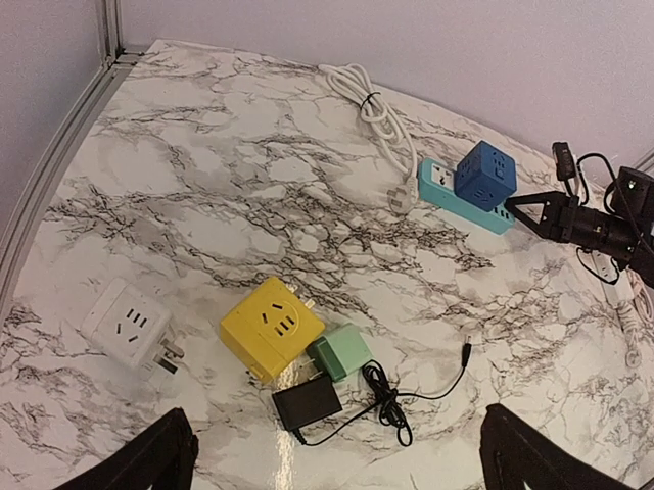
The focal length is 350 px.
depth of the spot at pixel (156, 401)
A) 43.3 cm B) 76.3 cm C) 24.6 cm D) 134.5 cm
C

depth of the spot at pixel (158, 285)
A) 12.2 cm B) 29.1 cm C) 18.8 cm
B

depth of the spot at pixel (94, 110)
A) 167.4 cm B) 78.3 cm C) 36.6 cm D) 17.1 cm
C

depth of the spot at pixel (228, 473)
A) 14.4 cm B) 8.7 cm C) 5.3 cm D) 23.7 cm
D

depth of the spot at pixel (487, 388)
A) 51.8 cm B) 34.6 cm C) 77.6 cm D) 23.1 cm
B

depth of the spot at pixel (238, 430)
A) 9.2 cm B) 12.9 cm C) 25.7 cm D) 18.2 cm
C

Let me know the depth of the spot at pixel (509, 337).
A) 38.8 cm B) 63.8 cm
A

